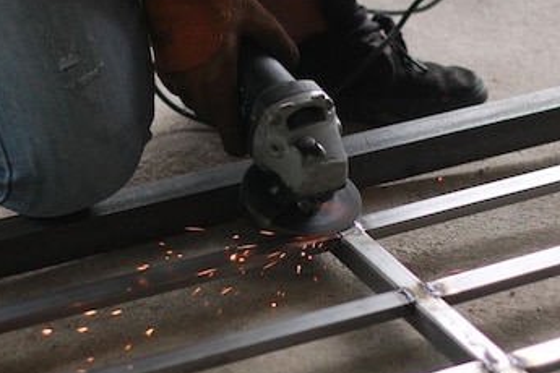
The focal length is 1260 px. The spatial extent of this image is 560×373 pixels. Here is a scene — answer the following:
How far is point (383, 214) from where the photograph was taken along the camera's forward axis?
4.51 feet

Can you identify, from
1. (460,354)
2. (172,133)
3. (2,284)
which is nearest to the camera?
(460,354)

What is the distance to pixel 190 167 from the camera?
5.28 feet

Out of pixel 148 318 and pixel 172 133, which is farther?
pixel 172 133

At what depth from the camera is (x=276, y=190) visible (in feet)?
4.34

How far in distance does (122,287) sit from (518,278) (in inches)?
15.6

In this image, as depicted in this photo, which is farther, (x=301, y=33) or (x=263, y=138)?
(x=301, y=33)

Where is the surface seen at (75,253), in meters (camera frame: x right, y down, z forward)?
(-0.23, 0.07, 1.40)

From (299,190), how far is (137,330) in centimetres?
22

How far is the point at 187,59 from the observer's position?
1284 mm

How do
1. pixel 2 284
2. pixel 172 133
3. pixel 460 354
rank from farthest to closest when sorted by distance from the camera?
pixel 172 133 > pixel 2 284 > pixel 460 354

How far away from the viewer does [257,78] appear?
4.20 feet

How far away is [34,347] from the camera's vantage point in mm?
1280

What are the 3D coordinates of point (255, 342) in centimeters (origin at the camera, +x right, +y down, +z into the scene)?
(-2, 15, 118)

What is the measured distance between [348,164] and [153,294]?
0.25m

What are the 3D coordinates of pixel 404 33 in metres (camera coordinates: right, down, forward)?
(0.19, -0.24, 1.95)

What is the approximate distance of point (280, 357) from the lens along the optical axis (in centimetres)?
124

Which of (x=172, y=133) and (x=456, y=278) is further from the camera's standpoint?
(x=172, y=133)

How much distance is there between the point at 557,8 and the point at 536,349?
0.99 metres

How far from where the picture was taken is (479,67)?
6.04ft

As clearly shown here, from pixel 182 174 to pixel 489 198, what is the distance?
0.40 m

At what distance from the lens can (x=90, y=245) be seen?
1403 millimetres

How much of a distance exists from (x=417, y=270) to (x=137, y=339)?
0.32m
